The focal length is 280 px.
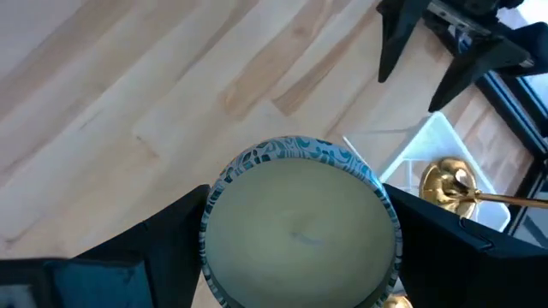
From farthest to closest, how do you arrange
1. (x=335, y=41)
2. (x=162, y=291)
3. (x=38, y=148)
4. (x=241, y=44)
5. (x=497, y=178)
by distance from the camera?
(x=497, y=178) > (x=335, y=41) > (x=241, y=44) > (x=38, y=148) > (x=162, y=291)

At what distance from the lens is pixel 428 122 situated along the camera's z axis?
0.245 meters

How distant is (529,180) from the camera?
1.669 feet

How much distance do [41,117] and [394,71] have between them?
17.96 inches

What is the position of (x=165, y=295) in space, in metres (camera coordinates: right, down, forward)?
(-0.026, 0.034, 0.067)

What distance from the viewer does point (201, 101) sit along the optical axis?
0.336 metres

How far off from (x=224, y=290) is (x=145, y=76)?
0.972ft

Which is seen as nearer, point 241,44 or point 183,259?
point 183,259

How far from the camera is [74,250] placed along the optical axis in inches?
11.46

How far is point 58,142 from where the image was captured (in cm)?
29.0

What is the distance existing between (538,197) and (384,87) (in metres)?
0.372

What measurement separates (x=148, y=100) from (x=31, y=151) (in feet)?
0.413

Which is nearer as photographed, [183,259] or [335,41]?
[183,259]

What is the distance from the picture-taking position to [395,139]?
1.383 feet

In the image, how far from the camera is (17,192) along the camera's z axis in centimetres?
27.8

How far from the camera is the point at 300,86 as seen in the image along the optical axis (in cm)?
37.6

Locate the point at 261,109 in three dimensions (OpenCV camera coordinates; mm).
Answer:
(-13, -57, 358)

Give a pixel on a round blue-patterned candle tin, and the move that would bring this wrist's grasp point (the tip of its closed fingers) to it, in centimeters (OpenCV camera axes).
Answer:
(299, 227), offset (-0.2, 0.3, -2.6)
